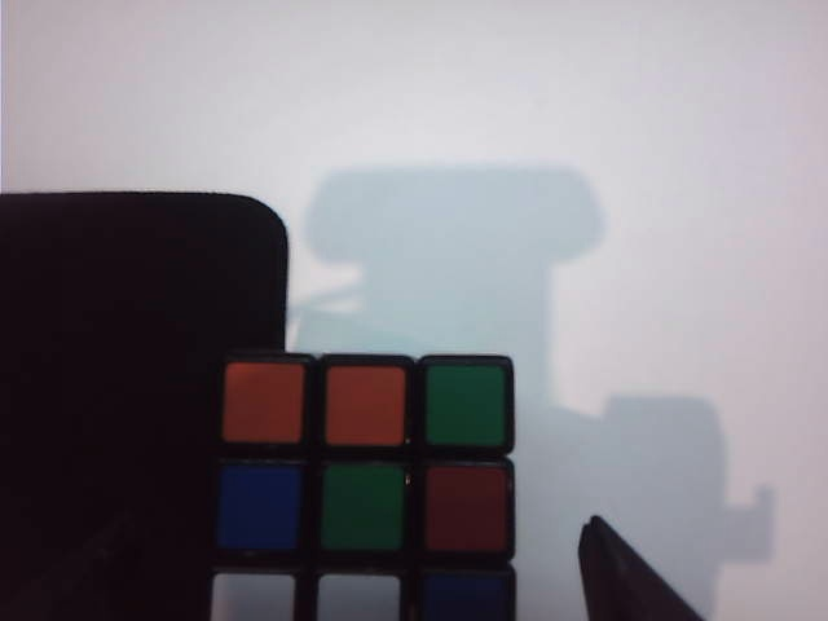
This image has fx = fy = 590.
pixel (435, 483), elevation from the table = 57 mm
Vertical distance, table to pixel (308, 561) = 57 mm
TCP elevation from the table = 69 mm
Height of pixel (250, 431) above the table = 57 mm
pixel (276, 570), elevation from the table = 57 mm
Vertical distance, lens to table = 168 mm
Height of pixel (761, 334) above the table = 0 mm
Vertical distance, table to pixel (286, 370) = 56 mm
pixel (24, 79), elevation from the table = 0 mm
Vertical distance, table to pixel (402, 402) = 57 mm
